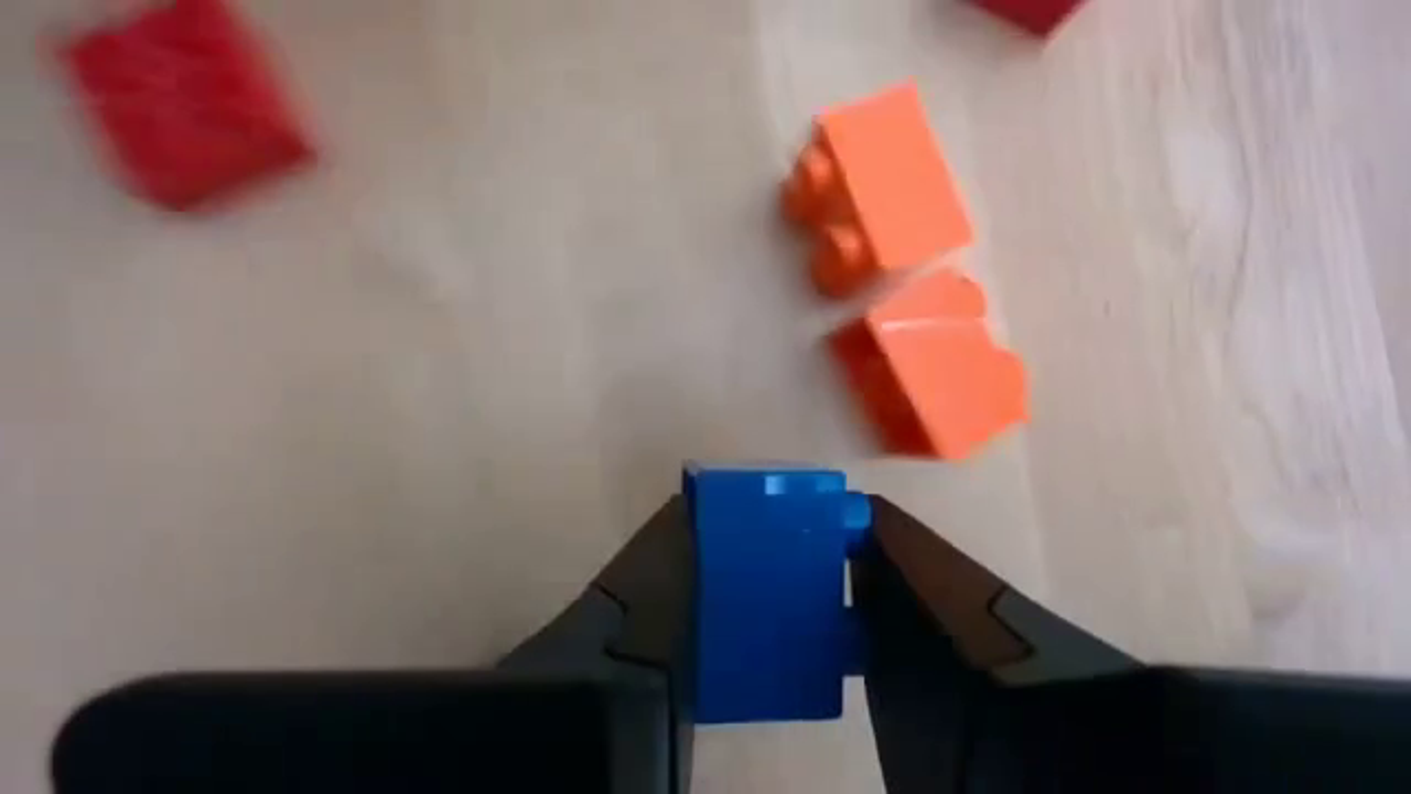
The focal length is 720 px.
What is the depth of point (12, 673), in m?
0.142
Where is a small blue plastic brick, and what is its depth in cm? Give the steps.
Pixel: (781, 519)
Edges: (777, 468), (777, 720)
Size in the image = 720 - 468 = 252 px
Actual size: about 3.1 cm
Depth = focal length * actual size / size in the image = 720 * 3.1 / 252 = 8.9 cm
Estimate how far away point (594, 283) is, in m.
0.156
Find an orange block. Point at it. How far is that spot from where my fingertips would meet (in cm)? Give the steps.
Where the fingertips would meet: pixel (778, 521), depth: about 10.9 cm
Orange block: pixel (869, 186), depth: about 13.1 cm
Ahead = object depth - fingertip depth = 13.1 - 10.9 = 2.2 cm
Right of the fingertips: about 1.9 cm
Down from the fingertips: about -5.7 cm
Distance = sqrt(ahead^2 + right^2 + down^2) = sqrt(2.2^2 + 1.9^2 + (-5.7)^2) = 6.4 cm
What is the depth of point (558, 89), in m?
0.158
